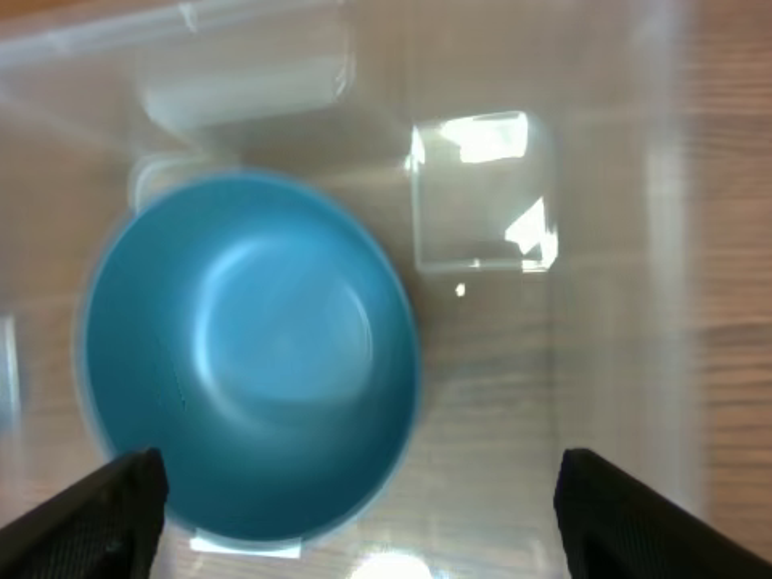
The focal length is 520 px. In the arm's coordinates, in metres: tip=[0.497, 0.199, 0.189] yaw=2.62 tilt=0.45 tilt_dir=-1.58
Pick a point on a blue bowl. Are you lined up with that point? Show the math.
Blue bowl: pixel (251, 367)
Where the gripper would land: (437, 341)
Error right in the image ≈ -0.101 m
Error up in the image ≈ -0.017 m
Image right, in the arm's axes = (cos(yaw), sin(yaw)) = (cos(2.62), sin(2.62)) = (-0.867, 0.498)
Image up, in the arm's axes = (-sin(yaw), cos(yaw)) = (-0.498, -0.867)
Move = error right · image right + error up · image up = -0.101 · (-0.867, 0.498) + (-0.017) · (-0.498, -0.867) = (0.096, -0.036) m
Goal = tip + move = (0.497, 0.199) + (0.096, -0.036) = (0.593, 0.163) m
Distance to move = √(0.096² + (-0.036)²) = 0.103 m
Lined up (within 0.02 m)? 0.103 ≥ 0.02, so no
